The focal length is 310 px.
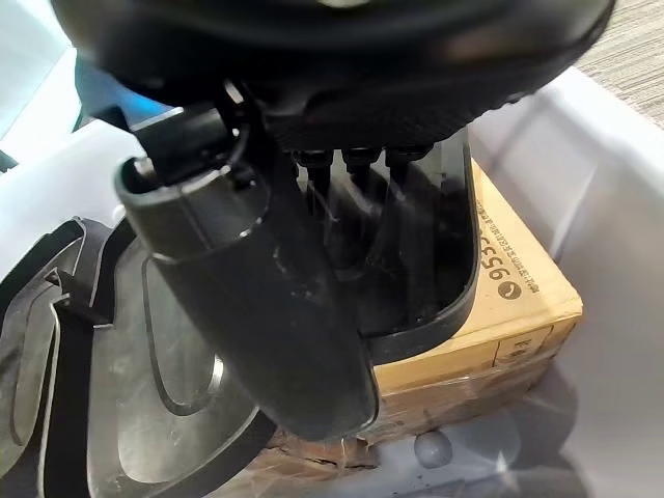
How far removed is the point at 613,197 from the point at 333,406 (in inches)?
5.83

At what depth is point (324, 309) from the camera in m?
0.070

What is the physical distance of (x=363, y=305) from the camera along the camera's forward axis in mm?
104

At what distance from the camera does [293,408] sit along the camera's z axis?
0.082 metres

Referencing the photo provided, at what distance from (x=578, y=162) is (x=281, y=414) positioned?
0.168m

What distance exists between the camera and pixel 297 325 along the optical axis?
68 mm

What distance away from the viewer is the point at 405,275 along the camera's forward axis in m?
0.109

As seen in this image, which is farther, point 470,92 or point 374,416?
point 374,416

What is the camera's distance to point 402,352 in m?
0.110

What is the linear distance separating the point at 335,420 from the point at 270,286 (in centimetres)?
5.0

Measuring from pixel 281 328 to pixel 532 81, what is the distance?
6.4 centimetres

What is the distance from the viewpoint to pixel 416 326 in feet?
0.338

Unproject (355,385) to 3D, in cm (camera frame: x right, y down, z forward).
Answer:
(0.7, 3.5, 8.4)

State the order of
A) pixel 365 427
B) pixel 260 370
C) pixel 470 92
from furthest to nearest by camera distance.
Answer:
pixel 365 427
pixel 260 370
pixel 470 92

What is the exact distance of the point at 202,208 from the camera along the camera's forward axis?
54 millimetres

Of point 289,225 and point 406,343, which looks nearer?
point 289,225

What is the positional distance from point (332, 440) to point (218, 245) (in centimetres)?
7.1

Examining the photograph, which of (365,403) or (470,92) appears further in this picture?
(365,403)

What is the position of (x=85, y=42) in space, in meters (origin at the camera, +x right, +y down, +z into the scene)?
(-0.033, -0.029, 0.043)

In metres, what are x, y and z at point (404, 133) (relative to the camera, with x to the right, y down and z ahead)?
(0.015, -0.025, 0.065)

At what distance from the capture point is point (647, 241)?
12.8 centimetres

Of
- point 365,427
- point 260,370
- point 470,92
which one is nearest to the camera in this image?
point 470,92
